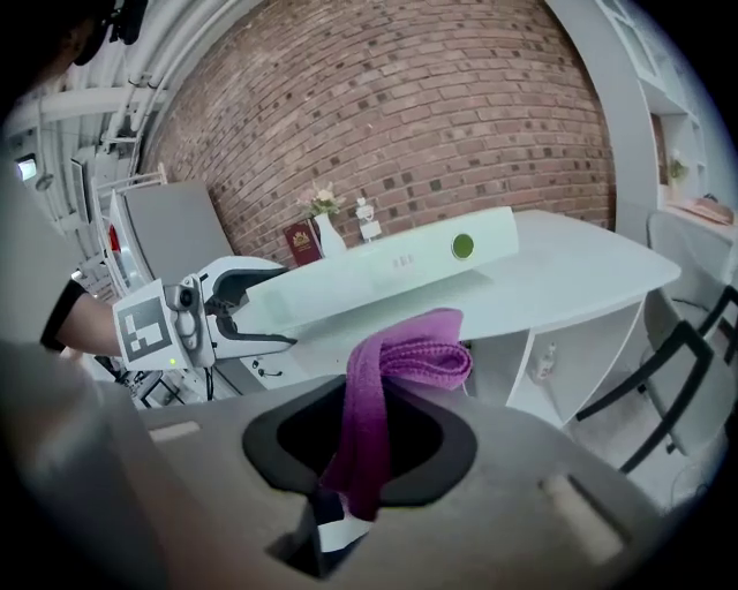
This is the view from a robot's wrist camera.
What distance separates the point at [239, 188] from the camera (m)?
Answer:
0.787
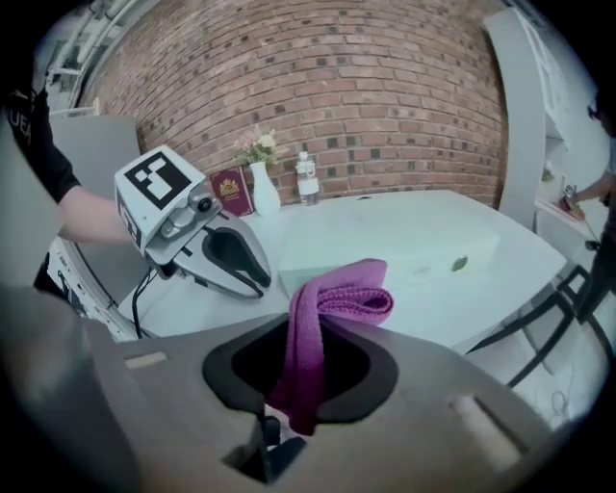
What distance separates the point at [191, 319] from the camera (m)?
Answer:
0.183
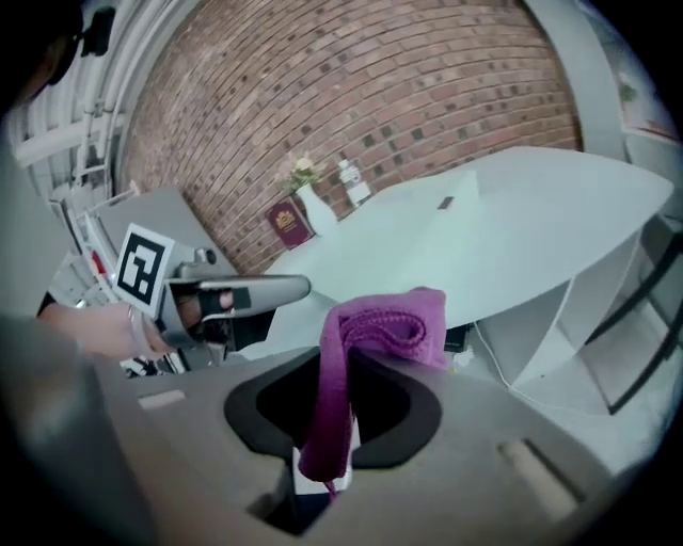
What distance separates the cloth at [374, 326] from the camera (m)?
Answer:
0.094
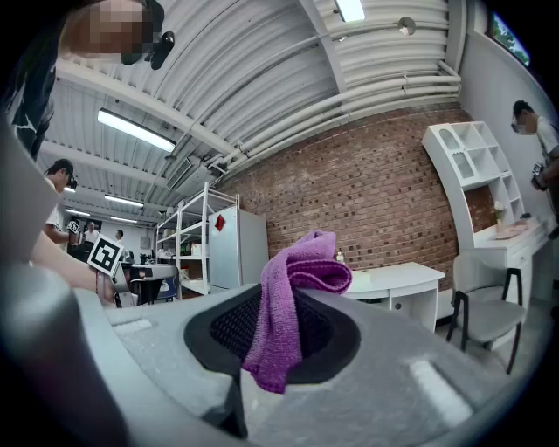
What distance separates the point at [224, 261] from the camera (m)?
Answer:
1.284
